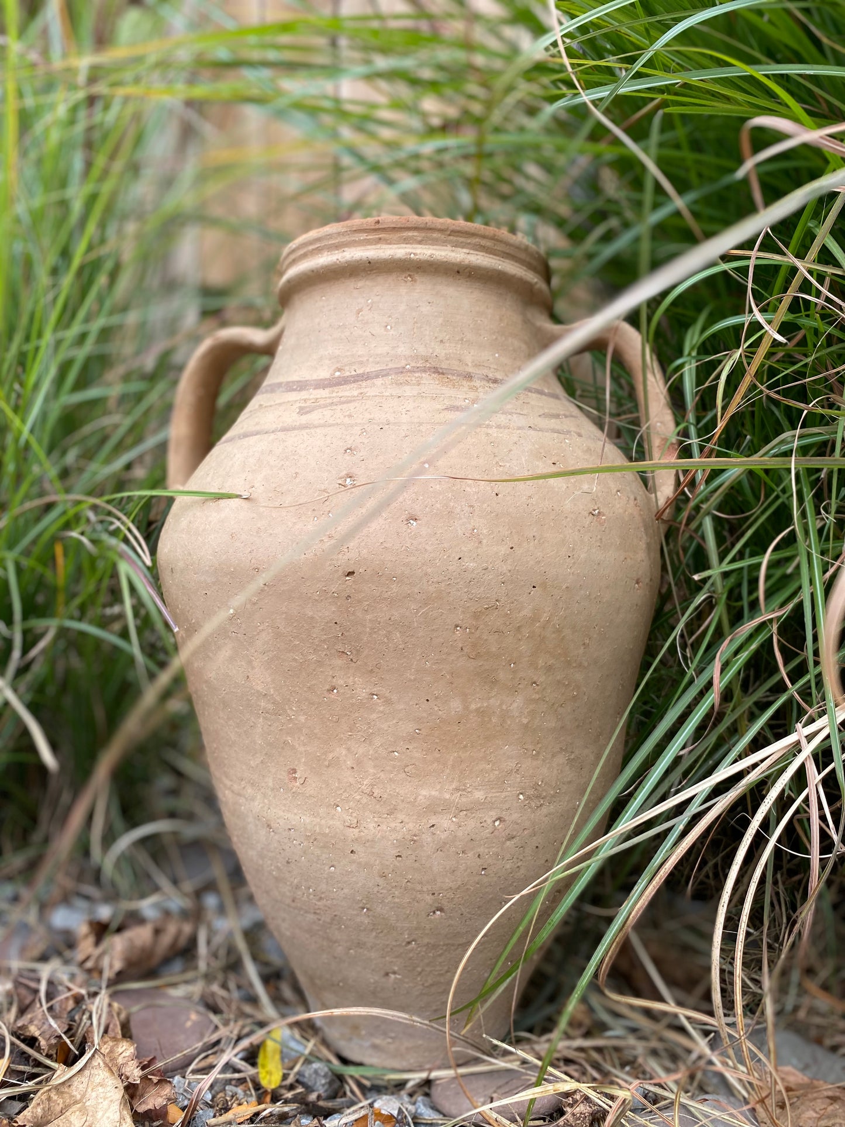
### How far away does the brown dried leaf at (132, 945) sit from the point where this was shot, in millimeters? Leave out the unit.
723

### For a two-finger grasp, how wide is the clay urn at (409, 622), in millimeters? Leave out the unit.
233

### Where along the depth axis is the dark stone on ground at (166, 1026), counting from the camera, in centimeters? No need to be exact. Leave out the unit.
65

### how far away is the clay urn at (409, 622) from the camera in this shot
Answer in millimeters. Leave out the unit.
560

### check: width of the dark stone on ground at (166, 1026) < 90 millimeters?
yes

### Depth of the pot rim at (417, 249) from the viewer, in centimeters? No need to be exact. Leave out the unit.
61

